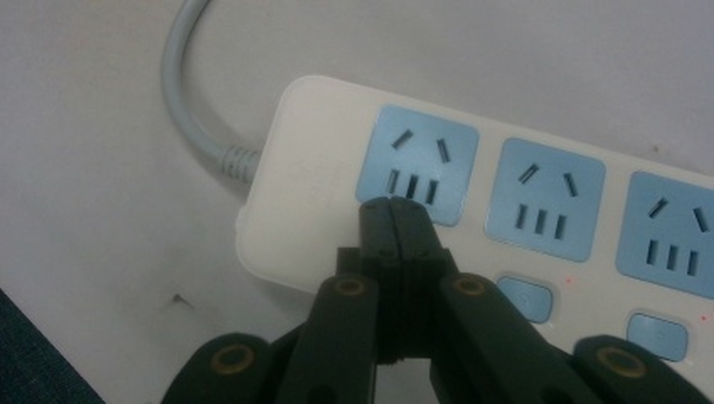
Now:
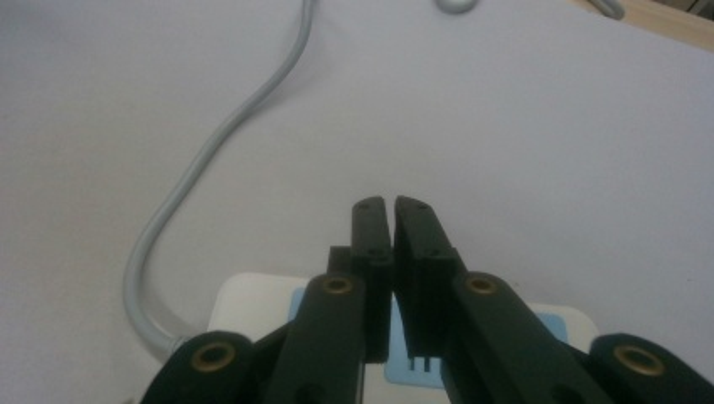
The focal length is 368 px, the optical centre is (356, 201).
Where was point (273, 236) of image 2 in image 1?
[348, 38]
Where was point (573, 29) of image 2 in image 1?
out of view
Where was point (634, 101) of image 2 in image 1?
out of view
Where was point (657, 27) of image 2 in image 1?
out of view
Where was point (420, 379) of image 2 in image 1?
[532, 239]
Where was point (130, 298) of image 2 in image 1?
[171, 92]
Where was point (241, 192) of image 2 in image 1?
out of view
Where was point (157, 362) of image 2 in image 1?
[207, 174]
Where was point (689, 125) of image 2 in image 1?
out of view
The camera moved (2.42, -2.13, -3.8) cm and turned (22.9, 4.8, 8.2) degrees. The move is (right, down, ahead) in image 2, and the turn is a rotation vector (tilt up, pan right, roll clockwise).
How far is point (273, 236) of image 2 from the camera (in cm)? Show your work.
Match in image 1: (348, 38)
Lens distortion: small
With the camera's turn undone = (348, 38) rotated by (-22.9, -4.8, -8.2) degrees = (307, 198)
Parallax in y = 198 - 236 = -38 px
Pixels from centre = 198 - 201 = -3 px
Depth = (focal length * move down - pixels from centre * move ahead) / parallax = (368 * (-2.13) - (-3) * (-3.8)) / (-38) = (-783.84 - 11.4) / (-38) = -795.24 / (-38) = 20.9 cm
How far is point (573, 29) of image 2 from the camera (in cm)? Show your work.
Match in image 1: out of view, so can't triangulate
Depth: about 31.2 cm
